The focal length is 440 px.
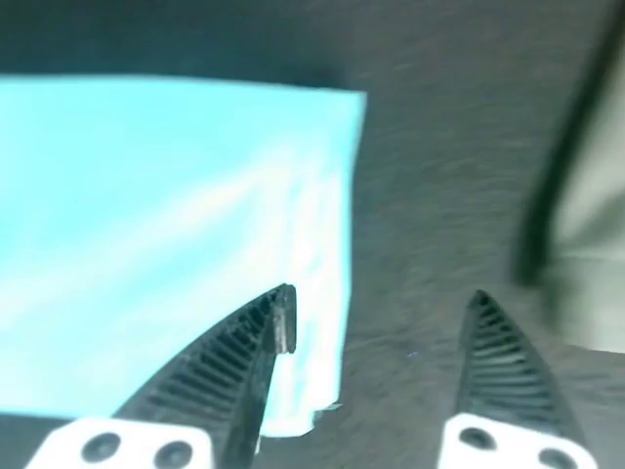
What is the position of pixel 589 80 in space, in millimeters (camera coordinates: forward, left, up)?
(192, -116, 67)

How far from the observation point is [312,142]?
0.628ft

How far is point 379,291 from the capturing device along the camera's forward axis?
8.19 inches

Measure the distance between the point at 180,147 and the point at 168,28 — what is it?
0.161ft

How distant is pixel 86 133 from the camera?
0.625 ft

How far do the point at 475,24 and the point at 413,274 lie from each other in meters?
0.112

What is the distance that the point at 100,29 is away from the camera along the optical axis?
186mm

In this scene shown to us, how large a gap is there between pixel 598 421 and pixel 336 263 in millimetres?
158

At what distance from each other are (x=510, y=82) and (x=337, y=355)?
14.6 cm

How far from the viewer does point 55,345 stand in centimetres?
20.7

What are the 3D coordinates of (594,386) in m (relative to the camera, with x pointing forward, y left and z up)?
(0.219, -0.134, -0.075)

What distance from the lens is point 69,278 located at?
20.2 cm

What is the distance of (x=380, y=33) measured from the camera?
0.189 meters

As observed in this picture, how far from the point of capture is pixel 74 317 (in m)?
0.205

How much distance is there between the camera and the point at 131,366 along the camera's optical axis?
0.209m

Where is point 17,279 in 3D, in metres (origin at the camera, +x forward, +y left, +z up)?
(0.202, 0.140, -0.021)

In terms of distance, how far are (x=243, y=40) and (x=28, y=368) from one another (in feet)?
0.597

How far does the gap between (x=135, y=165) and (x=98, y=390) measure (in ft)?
0.357
